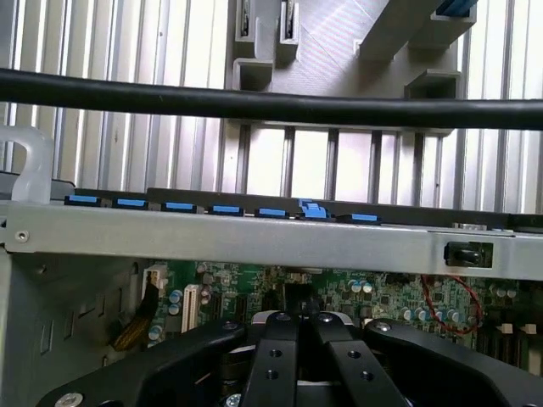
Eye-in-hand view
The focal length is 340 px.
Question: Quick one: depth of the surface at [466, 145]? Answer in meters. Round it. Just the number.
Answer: 0.31

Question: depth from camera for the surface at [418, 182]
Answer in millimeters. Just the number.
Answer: 302

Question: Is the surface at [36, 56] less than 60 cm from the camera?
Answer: yes

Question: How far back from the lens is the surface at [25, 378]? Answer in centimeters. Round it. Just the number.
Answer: 14

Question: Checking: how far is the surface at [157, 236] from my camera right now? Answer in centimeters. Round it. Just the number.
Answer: 12

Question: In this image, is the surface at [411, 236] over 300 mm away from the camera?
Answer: no

